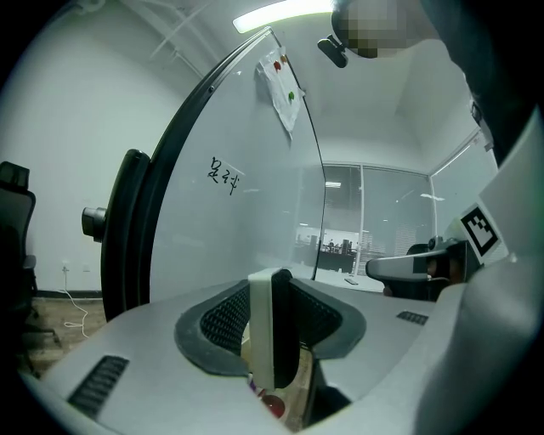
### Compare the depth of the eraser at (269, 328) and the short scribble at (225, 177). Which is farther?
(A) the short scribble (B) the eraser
(A)

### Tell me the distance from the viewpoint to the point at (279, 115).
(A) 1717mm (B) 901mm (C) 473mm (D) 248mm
(D)

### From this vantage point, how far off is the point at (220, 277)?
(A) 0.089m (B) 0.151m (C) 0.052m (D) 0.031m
(B)

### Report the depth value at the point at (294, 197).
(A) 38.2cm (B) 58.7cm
(A)

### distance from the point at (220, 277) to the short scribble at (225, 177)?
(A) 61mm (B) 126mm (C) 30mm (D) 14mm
(B)

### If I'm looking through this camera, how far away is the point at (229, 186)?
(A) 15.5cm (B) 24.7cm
(A)

